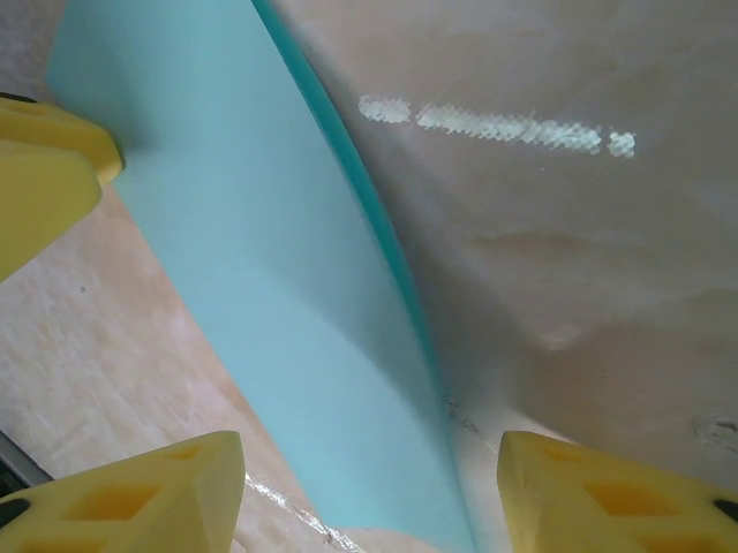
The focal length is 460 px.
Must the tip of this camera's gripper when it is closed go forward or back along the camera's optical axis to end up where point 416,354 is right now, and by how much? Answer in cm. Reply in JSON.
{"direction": "forward", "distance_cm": 1.9}

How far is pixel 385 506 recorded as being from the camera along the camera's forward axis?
136 millimetres

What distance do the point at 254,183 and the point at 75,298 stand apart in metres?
0.139

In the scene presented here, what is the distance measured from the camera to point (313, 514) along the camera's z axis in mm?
159

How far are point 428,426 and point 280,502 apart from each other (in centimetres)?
8.2

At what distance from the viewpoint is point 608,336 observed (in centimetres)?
8.8

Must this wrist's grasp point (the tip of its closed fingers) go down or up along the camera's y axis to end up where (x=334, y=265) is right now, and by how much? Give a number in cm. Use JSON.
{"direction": "up", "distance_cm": 3.9}

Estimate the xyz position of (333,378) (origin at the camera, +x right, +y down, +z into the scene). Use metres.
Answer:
(-0.010, 0.028, 0.130)

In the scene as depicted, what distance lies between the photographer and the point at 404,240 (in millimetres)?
106

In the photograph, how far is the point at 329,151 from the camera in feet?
0.355

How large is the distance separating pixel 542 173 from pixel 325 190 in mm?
51

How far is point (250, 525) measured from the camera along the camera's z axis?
185 millimetres

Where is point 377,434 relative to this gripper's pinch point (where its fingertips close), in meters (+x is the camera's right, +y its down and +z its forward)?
(0.002, 0.008, 0.035)

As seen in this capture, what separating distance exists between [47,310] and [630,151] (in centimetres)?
26.4

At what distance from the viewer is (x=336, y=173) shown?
0.109 meters

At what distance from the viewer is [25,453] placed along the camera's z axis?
0.341 metres

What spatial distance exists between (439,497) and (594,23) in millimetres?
115

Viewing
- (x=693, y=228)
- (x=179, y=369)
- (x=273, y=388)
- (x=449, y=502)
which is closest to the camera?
(x=693, y=228)

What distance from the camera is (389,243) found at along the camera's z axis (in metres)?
0.108

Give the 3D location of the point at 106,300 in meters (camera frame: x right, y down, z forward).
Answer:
(-0.112, 0.008, 0.192)

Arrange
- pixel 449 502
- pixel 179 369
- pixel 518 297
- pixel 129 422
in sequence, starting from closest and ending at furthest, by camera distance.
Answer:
pixel 518 297 < pixel 449 502 < pixel 179 369 < pixel 129 422

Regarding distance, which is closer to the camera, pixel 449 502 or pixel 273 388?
pixel 449 502

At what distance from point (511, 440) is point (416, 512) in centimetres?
5.9

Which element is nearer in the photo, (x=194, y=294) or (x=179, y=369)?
(x=194, y=294)

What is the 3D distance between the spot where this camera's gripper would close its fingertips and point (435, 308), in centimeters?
3.5

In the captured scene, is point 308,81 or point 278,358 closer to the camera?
point 308,81

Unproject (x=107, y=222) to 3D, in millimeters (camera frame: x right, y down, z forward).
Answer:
(-101, -23, 173)
